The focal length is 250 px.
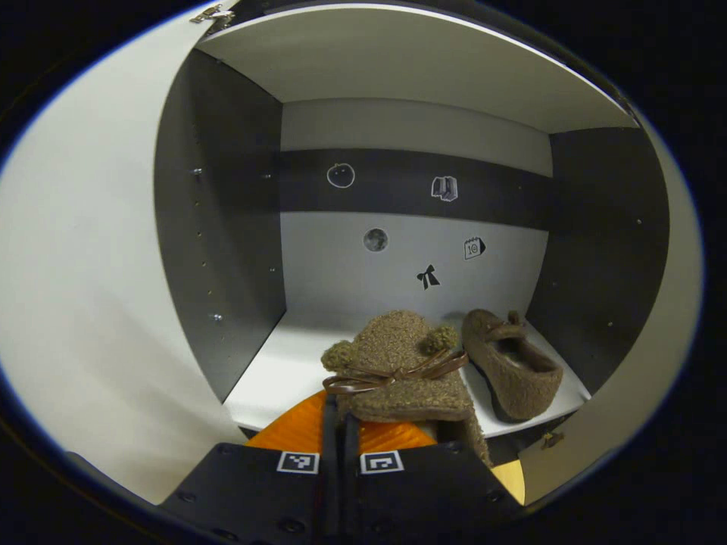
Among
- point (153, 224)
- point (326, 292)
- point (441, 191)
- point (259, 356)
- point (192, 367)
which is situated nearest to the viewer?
point (153, 224)

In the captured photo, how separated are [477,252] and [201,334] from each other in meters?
0.423

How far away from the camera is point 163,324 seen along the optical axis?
11.8 cm

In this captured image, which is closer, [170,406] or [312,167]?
[170,406]

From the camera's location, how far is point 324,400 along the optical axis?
116 mm

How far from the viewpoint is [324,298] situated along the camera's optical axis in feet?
1.415

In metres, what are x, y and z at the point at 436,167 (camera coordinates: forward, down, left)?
(0.342, -0.189, -0.120)

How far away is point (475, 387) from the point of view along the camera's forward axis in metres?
0.257

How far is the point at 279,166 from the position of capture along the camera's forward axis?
334 millimetres

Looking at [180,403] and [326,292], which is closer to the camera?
[180,403]

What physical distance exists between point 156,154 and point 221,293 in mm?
170

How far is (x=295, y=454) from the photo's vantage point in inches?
2.41

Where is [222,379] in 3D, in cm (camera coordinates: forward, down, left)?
(21.1, 13.7, 15.4)

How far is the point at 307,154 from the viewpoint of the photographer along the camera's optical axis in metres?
0.336

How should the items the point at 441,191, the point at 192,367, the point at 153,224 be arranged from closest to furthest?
1. the point at 153,224
2. the point at 192,367
3. the point at 441,191

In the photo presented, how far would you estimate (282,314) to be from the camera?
0.413 metres

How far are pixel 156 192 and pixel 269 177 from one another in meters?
0.218

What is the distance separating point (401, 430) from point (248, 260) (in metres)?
0.272

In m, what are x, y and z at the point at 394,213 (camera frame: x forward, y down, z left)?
(0.373, -0.106, -0.050)

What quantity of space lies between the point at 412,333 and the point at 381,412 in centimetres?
6.7

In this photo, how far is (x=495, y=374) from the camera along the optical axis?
0.741ft

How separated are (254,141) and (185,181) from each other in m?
0.147

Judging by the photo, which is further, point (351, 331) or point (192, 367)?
point (351, 331)
